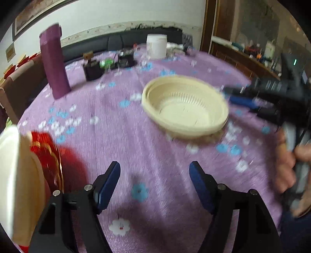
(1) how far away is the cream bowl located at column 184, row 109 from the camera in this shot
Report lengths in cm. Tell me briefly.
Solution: 23.3 centimeters, roughly.
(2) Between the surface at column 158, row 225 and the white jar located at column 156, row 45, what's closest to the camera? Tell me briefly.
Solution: I'd say the surface at column 158, row 225.
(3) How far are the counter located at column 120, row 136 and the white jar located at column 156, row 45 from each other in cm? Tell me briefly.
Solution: Around 40.9 centimeters, point to point.
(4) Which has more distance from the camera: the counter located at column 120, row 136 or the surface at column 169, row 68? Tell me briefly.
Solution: The surface at column 169, row 68 lies farther out.
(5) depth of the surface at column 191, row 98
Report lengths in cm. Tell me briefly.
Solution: Its depth is about 24.3 centimeters.
